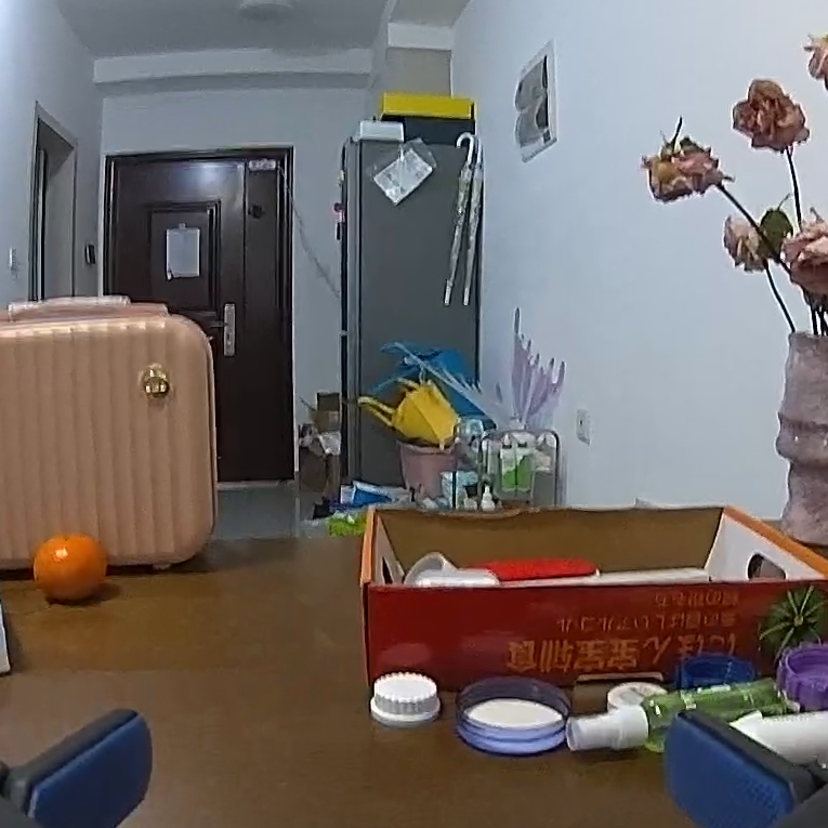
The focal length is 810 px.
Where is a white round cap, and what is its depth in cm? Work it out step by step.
Location: (405, 700)
Endpoints: (371, 700), (439, 700)
Size in pixels = 439 - 371 = 68 px
True size ≈ 4.0 cm
Distance from the camera = focal length * true size / size in pixels = 810 * 4.0 / 68 = 47.6 cm
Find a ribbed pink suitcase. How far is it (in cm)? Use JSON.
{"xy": [44, 422], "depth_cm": 69.0}
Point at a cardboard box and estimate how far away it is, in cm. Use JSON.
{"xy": [543, 632], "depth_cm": 50.0}
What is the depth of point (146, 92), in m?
4.459
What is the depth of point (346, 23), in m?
3.902
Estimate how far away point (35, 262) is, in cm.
358.0
